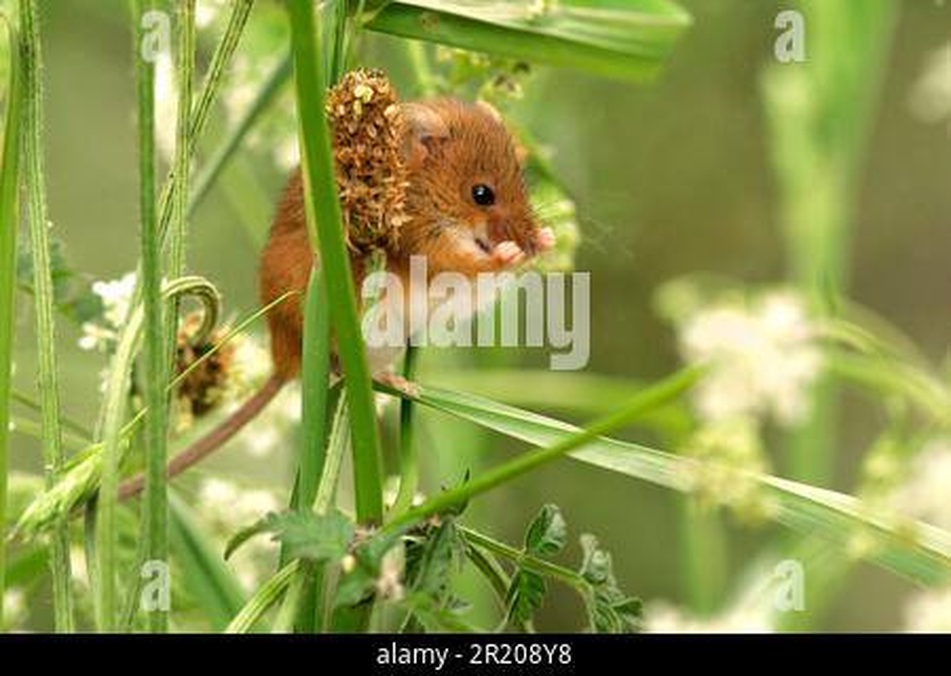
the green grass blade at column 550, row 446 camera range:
333 mm
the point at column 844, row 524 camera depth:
353 mm
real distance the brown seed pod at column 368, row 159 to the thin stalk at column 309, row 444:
44 mm
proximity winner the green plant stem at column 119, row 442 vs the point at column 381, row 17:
the green plant stem at column 119, row 442
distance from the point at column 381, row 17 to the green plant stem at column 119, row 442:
92 mm
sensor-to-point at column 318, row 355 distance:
350 mm
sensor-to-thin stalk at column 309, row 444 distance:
348 mm
